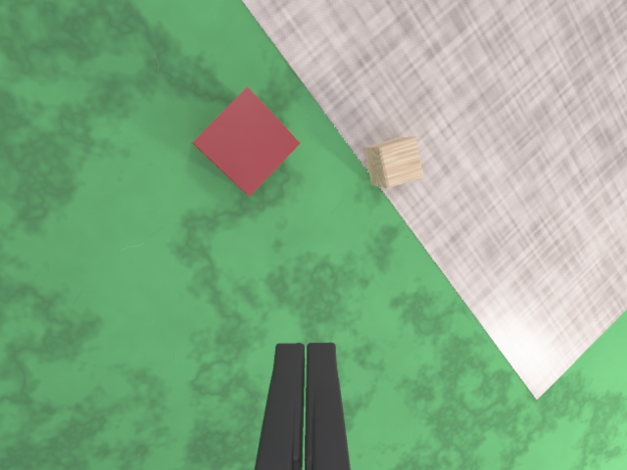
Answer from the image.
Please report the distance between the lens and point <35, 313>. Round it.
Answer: 0.30 metres
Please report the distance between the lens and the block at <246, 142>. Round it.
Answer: 0.27 metres
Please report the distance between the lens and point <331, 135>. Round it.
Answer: 0.33 metres
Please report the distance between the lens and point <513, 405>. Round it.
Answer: 0.44 metres
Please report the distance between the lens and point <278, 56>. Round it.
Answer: 0.31 metres
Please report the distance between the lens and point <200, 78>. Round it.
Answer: 0.30 metres
